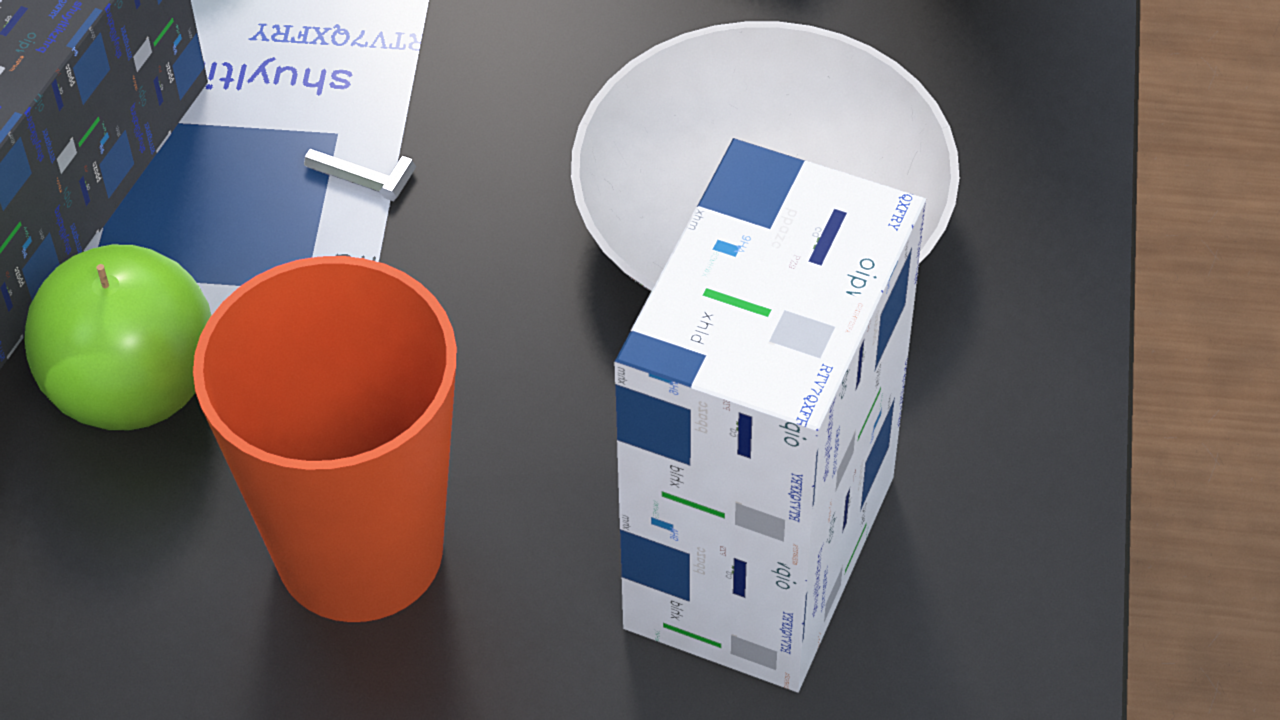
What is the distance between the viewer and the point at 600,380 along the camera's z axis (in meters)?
0.958

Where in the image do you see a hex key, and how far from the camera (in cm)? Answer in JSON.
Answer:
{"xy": [362, 174], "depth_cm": 100.5}

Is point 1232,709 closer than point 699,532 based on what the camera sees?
No

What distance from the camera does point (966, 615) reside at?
2.953 feet

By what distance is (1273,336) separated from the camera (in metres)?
1.891

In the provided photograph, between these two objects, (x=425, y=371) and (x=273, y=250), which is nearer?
(x=425, y=371)

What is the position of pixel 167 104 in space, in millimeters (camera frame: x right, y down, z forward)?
(-178, -96, 1015)

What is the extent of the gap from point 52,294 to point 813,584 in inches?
11.01

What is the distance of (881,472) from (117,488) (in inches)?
10.40

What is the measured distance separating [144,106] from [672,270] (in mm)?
290

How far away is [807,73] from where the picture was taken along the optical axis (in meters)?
1.019

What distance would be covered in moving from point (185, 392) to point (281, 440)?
0.161 ft

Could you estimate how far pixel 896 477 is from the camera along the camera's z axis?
0.932 m

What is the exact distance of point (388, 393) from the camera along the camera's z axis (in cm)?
89.1

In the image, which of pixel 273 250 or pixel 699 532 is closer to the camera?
pixel 699 532

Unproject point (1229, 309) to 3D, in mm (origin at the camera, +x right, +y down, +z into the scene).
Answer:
(417, -36, 1905)

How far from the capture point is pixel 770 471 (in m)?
0.785

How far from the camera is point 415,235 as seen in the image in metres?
0.997
